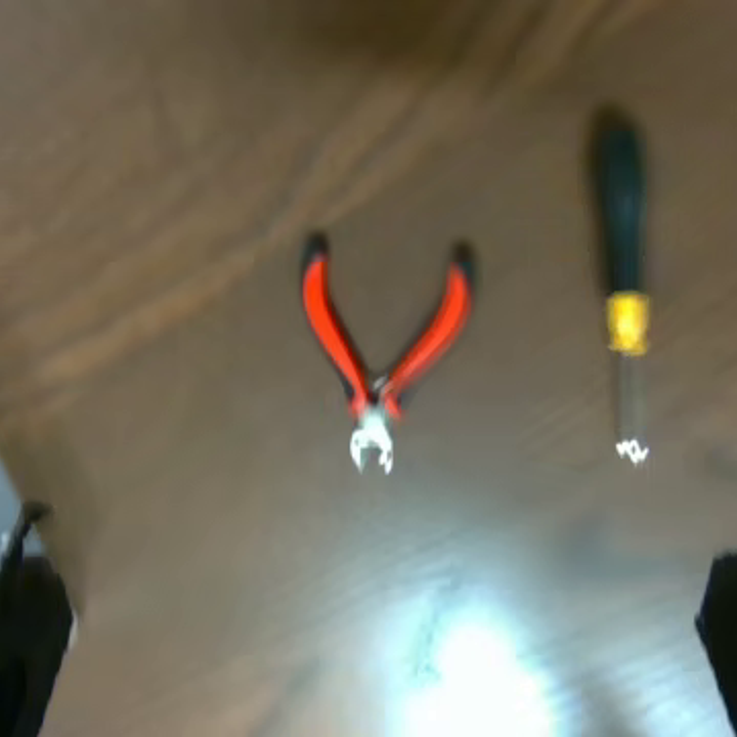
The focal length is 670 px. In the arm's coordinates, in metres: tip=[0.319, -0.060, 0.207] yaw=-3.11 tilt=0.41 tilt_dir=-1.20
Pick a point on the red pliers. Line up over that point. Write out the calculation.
Red pliers: at (377, 392)
Going straight down, the gripper lands at: (448, 420)
Offset right in the image: about -0.034 m
Offset up in the image: about 0.012 m
Image right, in the arm's axes = (cos(yaw), sin(yaw)) = (cos(-3.11), sin(-3.11)) = (-1.000, -0.032)
Image up, in the arm's axes = (-sin(yaw), cos(yaw)) = (0.032, -1.000)
Move = offset right * image right + offset up * image up = -0.034 * (-1.000, -0.032) + 0.012 * (0.032, -1.000) = (0.034, -0.011) m
Goal = tip + move = (0.319, -0.060) + (0.034, -0.011) = (0.353, -0.071) m
Distance to move = sqrt(0.034^2 + (-0.011)^2) = 0.036 m
Lined up before moving (within 0.02 m)? 0.036 >= 0.02, so no
